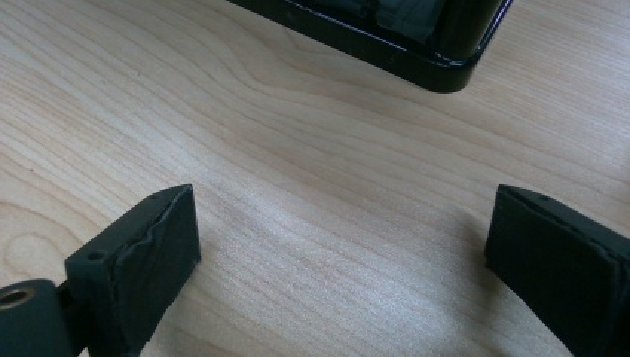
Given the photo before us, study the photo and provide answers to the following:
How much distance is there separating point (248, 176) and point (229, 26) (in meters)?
0.079

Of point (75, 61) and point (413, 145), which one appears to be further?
point (75, 61)

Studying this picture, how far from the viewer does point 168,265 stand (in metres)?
0.071

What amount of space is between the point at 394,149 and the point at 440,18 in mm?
48

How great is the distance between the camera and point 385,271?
0.310ft

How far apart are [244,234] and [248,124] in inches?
1.67

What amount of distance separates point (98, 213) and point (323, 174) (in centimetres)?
7.4

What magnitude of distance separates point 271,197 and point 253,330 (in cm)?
4.0

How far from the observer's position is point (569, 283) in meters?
0.063

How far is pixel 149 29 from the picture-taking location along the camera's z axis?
0.146m

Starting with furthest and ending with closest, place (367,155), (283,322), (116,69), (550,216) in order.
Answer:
(116,69) → (367,155) → (283,322) → (550,216)

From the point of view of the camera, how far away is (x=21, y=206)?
0.105 metres

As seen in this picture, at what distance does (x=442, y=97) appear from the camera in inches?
4.95

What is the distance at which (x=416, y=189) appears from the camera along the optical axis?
10.7 cm

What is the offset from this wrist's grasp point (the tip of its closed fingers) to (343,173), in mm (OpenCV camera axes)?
(1, -8, -2)

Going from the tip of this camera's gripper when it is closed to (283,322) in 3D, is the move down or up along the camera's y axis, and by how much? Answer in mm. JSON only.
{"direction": "down", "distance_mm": 33}

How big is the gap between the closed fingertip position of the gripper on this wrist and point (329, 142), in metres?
0.020

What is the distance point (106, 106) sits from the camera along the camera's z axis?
0.125m

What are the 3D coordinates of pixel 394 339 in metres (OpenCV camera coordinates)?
(0.021, 0.043, 0.086)

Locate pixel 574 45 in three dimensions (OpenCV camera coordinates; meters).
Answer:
(0.113, -0.058, 0.139)

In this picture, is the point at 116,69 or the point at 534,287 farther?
the point at 116,69

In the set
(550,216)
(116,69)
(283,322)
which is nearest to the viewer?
(550,216)

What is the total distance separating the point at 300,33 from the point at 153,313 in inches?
4.84

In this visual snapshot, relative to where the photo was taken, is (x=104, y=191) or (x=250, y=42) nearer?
(x=104, y=191)

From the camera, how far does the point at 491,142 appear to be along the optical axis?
11.6 cm

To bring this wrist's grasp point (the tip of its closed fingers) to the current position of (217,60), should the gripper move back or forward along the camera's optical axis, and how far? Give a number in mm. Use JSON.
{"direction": "forward", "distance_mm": 24}

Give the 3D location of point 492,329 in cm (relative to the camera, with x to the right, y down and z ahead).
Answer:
(4.8, 4.1, 8.7)
